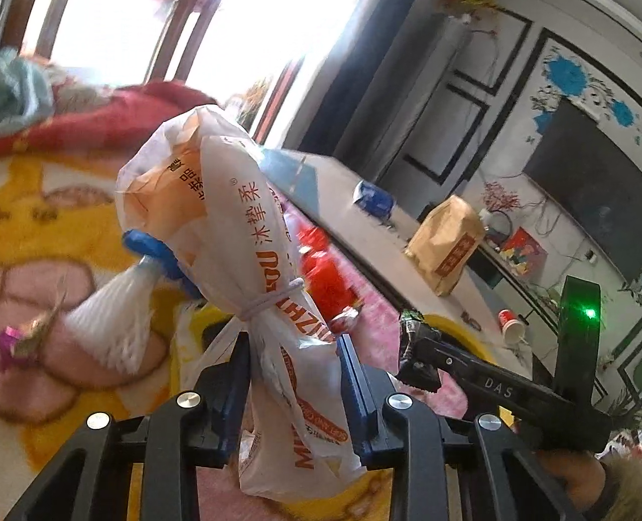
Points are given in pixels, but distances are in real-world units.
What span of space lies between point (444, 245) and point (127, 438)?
2.879ft

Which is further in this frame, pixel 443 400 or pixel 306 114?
pixel 306 114

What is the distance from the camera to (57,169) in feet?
0.884

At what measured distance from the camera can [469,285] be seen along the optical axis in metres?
1.088

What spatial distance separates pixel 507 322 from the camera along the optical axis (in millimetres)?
883

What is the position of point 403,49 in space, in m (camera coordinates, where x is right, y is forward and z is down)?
(0.657, 1.858, -1.593)

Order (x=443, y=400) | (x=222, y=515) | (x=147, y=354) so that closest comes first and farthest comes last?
(x=222, y=515) → (x=147, y=354) → (x=443, y=400)

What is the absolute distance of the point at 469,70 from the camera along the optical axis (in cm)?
197.5

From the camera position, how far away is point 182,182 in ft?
0.305

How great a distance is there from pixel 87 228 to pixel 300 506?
0.990 ft

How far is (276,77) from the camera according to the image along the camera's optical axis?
72.43 inches

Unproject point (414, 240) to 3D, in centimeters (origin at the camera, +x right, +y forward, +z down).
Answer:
(29.7, 94.4, -6.5)

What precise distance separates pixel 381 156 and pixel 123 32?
6.422 ft

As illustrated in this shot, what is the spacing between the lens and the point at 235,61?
212.6 cm

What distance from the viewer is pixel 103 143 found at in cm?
34.9

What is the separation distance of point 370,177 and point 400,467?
243.6 cm

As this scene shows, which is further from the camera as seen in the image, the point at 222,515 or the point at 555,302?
the point at 555,302

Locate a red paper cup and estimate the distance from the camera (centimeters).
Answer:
(511, 321), 87.0 centimeters

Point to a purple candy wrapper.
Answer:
(17, 344)
